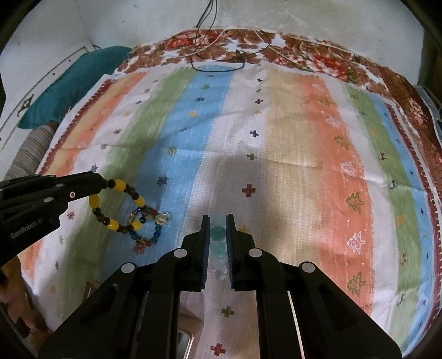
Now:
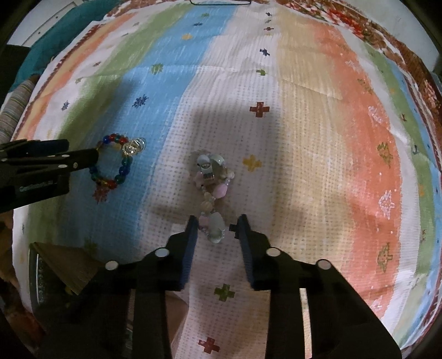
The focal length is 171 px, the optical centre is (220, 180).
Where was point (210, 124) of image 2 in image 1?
[215, 204]
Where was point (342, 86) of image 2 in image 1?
[318, 152]
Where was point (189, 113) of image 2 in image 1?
[200, 195]
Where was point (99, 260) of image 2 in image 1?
hidden
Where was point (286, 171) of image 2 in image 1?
[266, 234]
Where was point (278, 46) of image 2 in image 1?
[266, 122]
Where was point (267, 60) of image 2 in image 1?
[256, 141]
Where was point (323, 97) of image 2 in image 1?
[300, 168]
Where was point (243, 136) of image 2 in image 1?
[238, 212]
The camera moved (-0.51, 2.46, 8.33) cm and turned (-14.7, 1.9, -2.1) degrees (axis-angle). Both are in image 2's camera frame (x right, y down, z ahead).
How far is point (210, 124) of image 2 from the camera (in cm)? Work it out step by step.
In image 1: (215, 204)
Lens distortion: small
With the camera's turn undone = (215, 204) rotated by (14.7, -1.9, 2.1) degrees = (209, 160)
Parallax in y = 160 − 124 = 36 px
Pixels from centre = 160 − 180 = -20 px
Depth = (focal length × move down − pixels from centre × move ahead) / parallax = (171 × 2.46 − (-20) × 8.33) / 36 = (420.66 − (-166.6)) / 36 = 587.26 / 36 = 16.3 cm
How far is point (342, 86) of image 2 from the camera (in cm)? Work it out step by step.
In image 1: (318, 152)
Lens distortion: too large to triangulate
Estimated depth ≈ 17.3 cm
